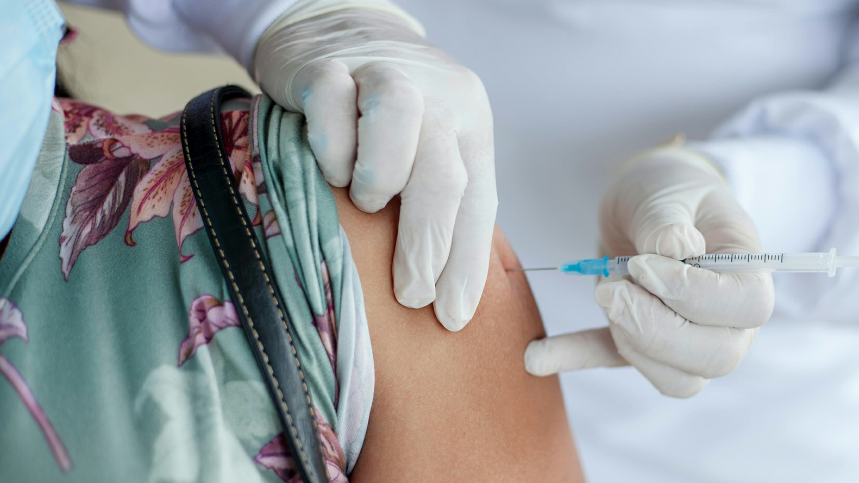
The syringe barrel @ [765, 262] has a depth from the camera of 12.4 in.
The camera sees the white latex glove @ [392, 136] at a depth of 11.1 in.
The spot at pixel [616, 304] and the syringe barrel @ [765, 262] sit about 2.5 in from each other.
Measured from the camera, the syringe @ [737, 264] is 12.5 in away.
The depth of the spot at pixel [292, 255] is 10.6 in.
